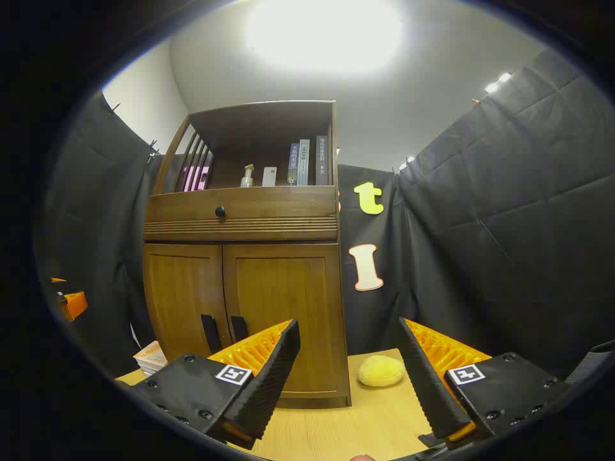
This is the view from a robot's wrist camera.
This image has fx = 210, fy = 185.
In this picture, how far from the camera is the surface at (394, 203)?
about 55.8 inches

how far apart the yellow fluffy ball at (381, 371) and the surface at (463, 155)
about 43.8 inches

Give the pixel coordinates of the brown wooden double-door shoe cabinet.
(245, 282)

